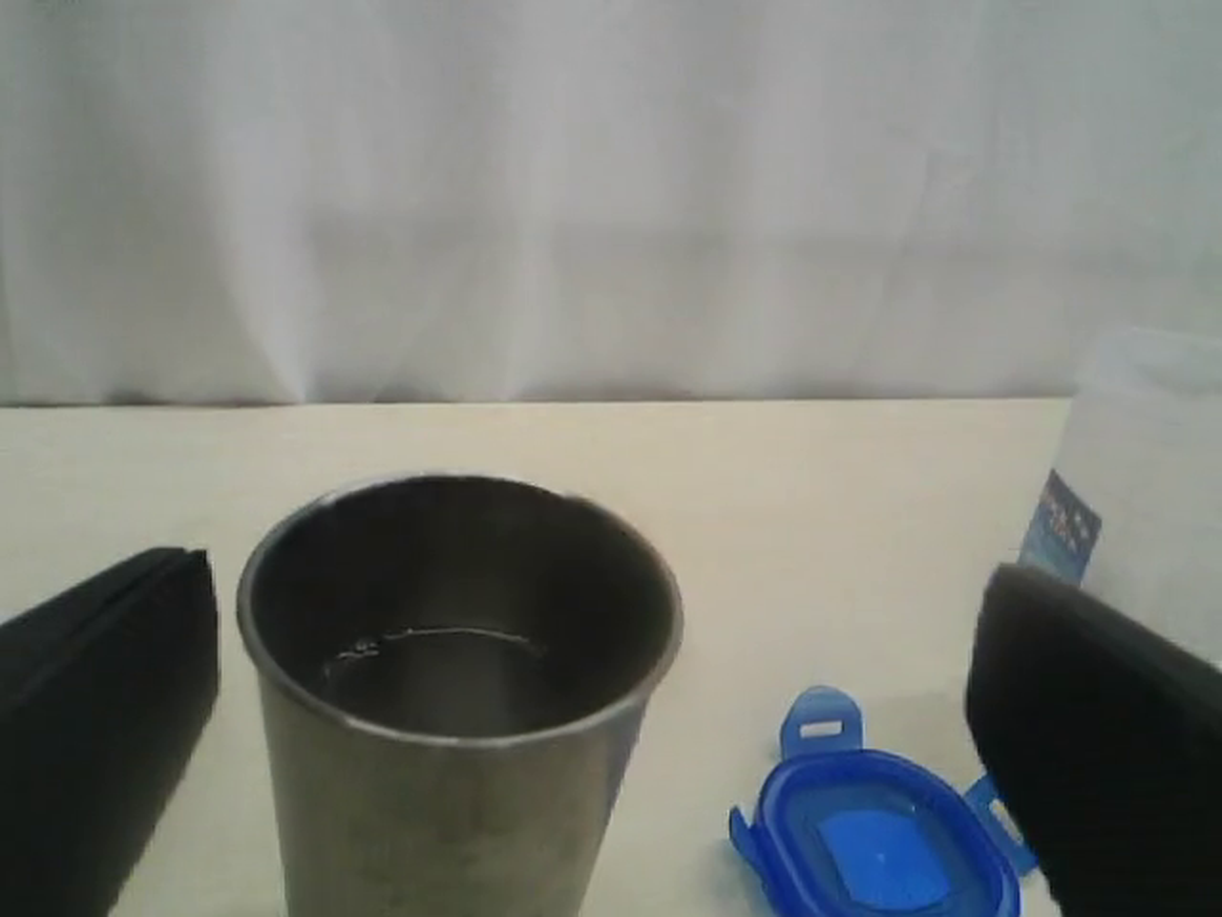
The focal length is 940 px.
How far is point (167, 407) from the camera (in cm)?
55.1
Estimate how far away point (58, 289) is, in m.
0.506
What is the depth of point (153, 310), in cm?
52.5
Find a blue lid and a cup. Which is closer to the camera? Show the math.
Blue lid: pixel (860, 831), depth: about 33.8 cm
Cup: pixel (461, 639), depth: about 24.7 cm
Compare the depths: 24.7 < 33.8
Closer to the camera: cup
